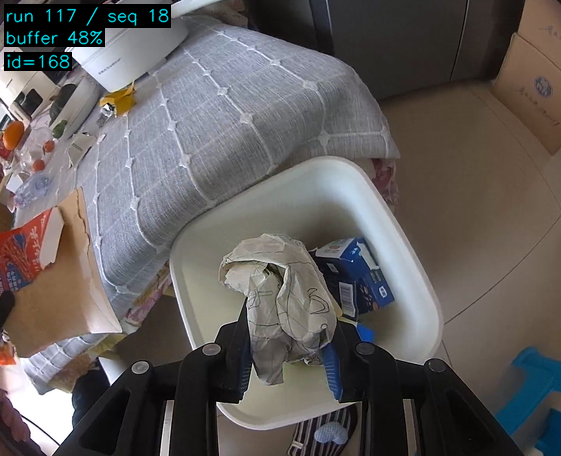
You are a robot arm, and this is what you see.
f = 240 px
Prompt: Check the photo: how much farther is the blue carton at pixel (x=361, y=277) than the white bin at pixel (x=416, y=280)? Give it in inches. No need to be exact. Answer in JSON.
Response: {"result_in": 4}

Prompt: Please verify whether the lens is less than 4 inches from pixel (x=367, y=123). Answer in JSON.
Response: {"result": false}

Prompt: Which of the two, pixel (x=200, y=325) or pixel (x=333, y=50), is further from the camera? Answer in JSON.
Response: {"result": "pixel (x=333, y=50)"}

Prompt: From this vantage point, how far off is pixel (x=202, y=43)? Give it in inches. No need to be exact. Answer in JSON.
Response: {"result_in": 13}

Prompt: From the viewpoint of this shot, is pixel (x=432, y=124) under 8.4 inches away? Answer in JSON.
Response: {"result": false}

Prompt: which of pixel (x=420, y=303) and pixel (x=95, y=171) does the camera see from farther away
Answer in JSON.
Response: {"result": "pixel (x=95, y=171)"}

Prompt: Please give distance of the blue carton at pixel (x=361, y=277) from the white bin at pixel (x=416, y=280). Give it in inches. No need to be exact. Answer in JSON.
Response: {"result_in": 4}

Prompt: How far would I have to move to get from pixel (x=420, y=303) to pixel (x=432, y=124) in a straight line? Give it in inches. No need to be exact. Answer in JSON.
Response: {"result_in": 22}

